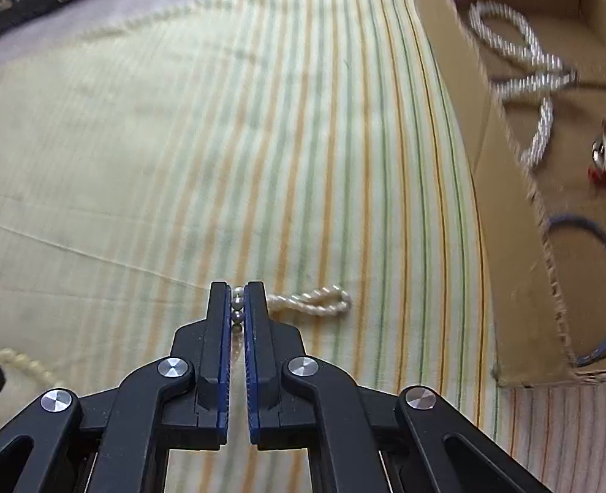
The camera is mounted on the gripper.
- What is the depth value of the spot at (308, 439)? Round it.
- In camera coordinates, the spot at (308, 439) has a depth of 7cm.
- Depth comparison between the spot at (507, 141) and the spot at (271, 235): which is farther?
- Between the spot at (507, 141) and the spot at (271, 235), the object deeper in the scene is the spot at (271, 235).
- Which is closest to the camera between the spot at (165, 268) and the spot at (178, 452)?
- Comparing the spot at (165, 268) and the spot at (178, 452), the smaller distance from the camera belongs to the spot at (178, 452).
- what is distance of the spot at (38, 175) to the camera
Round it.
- Relative to the camera, the spot at (38, 175) sits at a depth of 21cm.
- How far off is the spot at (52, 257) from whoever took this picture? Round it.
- Relative to the camera, the spot at (52, 257) sits at a depth of 19cm.
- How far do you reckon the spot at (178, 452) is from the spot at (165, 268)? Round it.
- The estimated distance from the spot at (165, 268) to the spot at (178, 452) is 9cm.
